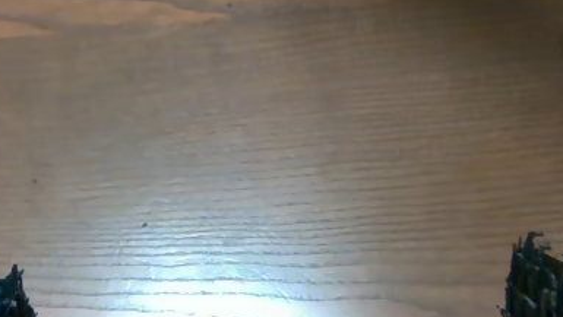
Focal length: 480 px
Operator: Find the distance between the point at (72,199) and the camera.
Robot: The point at (72,199) sits about 27.6 cm away.
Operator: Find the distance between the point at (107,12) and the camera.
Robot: The point at (107,12) sits about 26.6 cm away.
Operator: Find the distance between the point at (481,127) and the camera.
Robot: The point at (481,127) sits about 27.1 cm away.
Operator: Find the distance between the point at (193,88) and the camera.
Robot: The point at (193,88) sits about 27.0 cm away.
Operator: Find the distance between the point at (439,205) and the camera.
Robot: The point at (439,205) sits about 27.5 cm away.
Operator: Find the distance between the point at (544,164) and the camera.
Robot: The point at (544,164) sits about 27.2 cm away.
